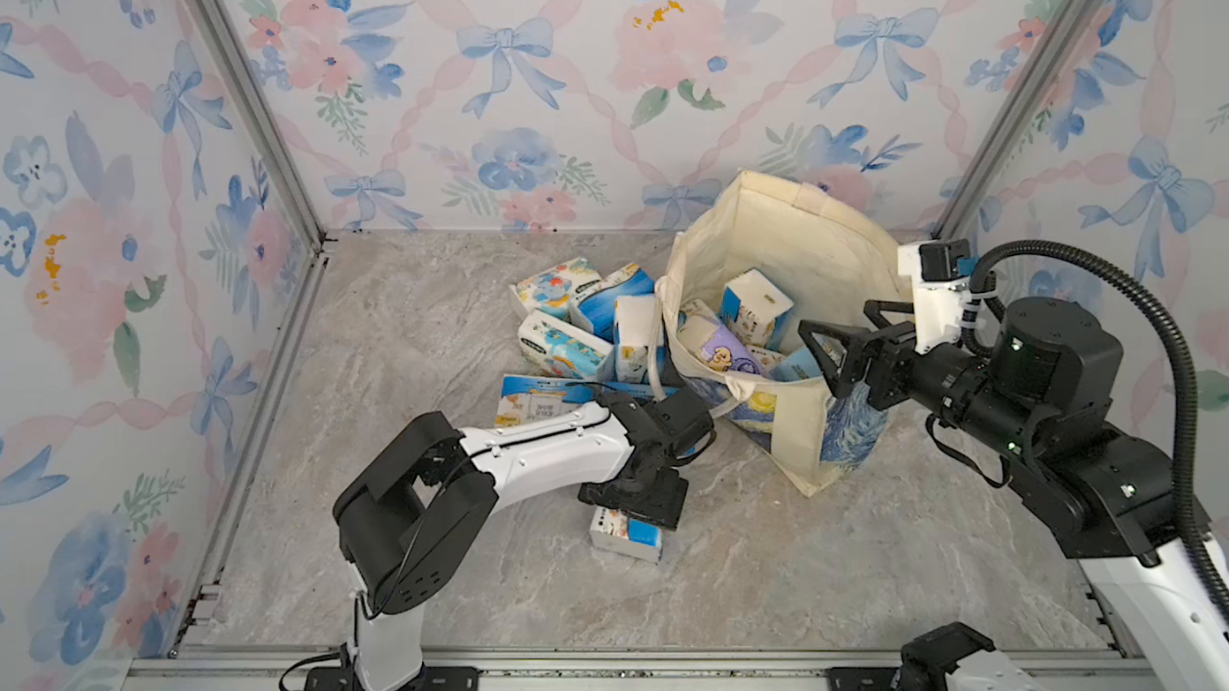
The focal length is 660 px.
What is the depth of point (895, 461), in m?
0.952
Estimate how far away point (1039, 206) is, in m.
1.035
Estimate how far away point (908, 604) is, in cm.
83.2
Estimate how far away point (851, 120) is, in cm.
109.0
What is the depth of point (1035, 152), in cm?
103.8
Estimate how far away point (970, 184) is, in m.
1.155
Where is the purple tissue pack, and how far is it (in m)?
(728, 352), 0.819 m
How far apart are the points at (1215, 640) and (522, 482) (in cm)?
45.3
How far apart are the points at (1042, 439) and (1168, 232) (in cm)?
52.9
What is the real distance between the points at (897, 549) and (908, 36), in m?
0.732
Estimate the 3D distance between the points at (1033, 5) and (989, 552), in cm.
76.1
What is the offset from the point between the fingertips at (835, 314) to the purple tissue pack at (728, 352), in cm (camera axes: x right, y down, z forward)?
-6.9, 5.0, 17.3
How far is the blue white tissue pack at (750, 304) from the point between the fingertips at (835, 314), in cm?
33.1
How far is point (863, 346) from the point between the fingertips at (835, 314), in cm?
10.7
